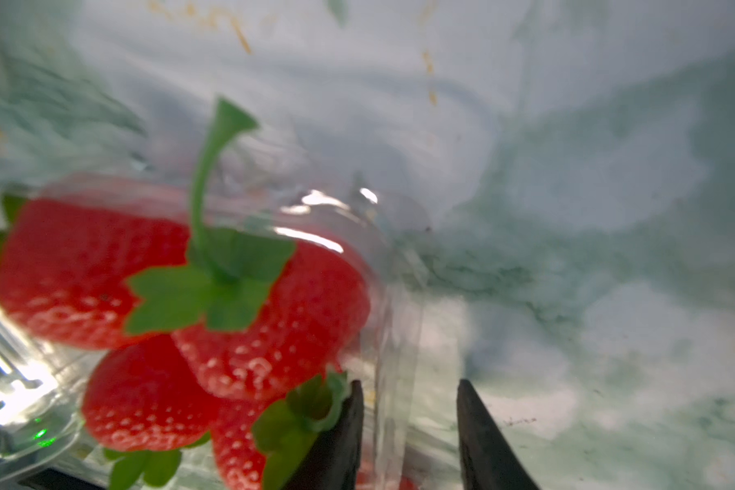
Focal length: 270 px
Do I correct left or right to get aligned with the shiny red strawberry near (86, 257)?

left

